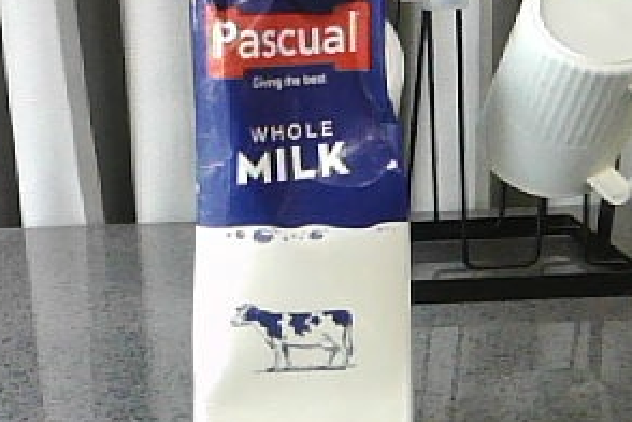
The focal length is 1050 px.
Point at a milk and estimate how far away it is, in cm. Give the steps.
Pixel: (299, 233)
Endpoints: (197, 213), (408, 210)
Size in pixels = √((408 - 197)² + (213 - 210)²) = 211 px
True size ≈ 6.4 cm
Depth = focal length · true size / size in pixels = 1050 · 6.4 / 211 = 31.8 cm
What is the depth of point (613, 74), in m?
0.503
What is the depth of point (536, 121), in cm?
54.0
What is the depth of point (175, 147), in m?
0.736
